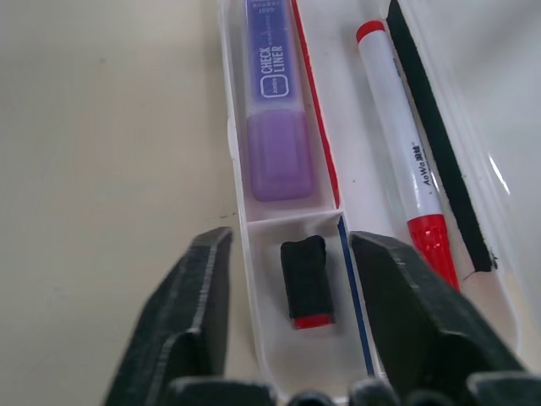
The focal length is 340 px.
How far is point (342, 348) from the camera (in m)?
0.120
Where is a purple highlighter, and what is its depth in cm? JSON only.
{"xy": [279, 148], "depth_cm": 12.8}
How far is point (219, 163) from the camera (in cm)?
14.6
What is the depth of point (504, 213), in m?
0.119
